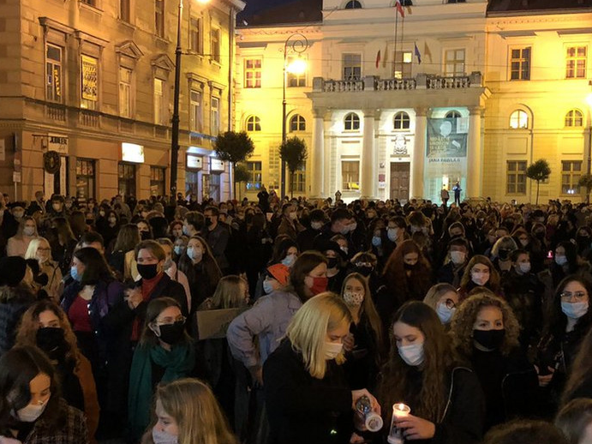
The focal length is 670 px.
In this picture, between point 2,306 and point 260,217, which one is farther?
point 260,217

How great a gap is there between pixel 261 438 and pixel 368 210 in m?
12.3

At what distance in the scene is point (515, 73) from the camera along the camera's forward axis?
4674 cm

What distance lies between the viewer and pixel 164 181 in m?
35.5

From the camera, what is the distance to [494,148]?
155ft

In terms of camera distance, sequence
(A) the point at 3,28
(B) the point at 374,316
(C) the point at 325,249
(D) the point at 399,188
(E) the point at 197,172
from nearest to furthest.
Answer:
(B) the point at 374,316 < (C) the point at 325,249 < (A) the point at 3,28 < (E) the point at 197,172 < (D) the point at 399,188

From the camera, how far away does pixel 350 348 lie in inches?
191

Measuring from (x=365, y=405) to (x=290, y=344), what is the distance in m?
0.57

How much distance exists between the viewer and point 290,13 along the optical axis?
181 feet

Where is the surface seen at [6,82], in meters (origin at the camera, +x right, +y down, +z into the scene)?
(-10.73, -5.17, 25.64)

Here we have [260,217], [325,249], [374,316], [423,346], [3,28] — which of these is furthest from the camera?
[3,28]

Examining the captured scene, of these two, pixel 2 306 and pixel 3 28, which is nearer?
pixel 2 306

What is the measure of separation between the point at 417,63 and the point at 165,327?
1768 inches

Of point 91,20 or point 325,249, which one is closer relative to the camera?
point 325,249

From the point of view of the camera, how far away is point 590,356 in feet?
12.5

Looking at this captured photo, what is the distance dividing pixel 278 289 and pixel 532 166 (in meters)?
40.1

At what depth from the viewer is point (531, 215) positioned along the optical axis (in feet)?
60.7

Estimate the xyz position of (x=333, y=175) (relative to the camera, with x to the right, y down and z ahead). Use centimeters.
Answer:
(277, -339, 4890)

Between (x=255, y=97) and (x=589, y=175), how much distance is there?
25.2m

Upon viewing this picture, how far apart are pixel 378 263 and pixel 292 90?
42685 millimetres

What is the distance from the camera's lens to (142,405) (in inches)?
196

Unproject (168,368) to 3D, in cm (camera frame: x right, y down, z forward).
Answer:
(-93, 107, 498)

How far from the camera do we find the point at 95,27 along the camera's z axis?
29361mm
